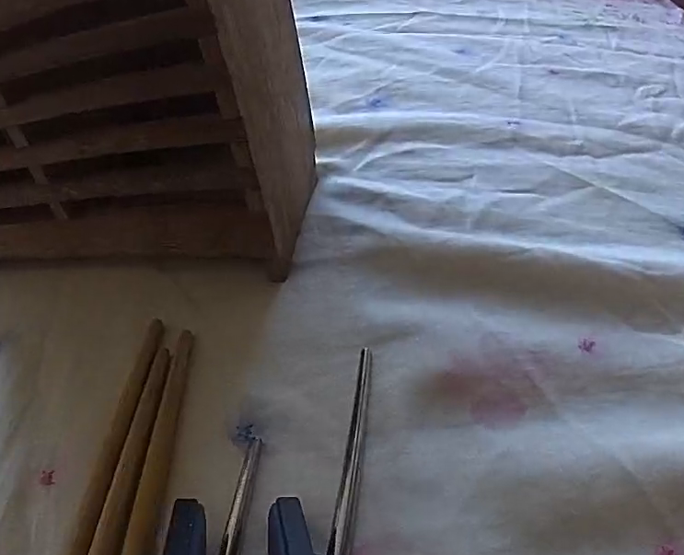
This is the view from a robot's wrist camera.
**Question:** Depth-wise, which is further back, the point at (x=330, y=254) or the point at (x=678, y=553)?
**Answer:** The point at (x=330, y=254)

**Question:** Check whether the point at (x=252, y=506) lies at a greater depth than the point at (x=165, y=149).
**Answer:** No

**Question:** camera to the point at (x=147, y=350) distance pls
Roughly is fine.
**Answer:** Around 158 millimetres

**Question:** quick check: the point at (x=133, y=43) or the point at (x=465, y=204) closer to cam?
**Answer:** The point at (x=133, y=43)

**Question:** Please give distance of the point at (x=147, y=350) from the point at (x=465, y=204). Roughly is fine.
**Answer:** Around 114 millimetres

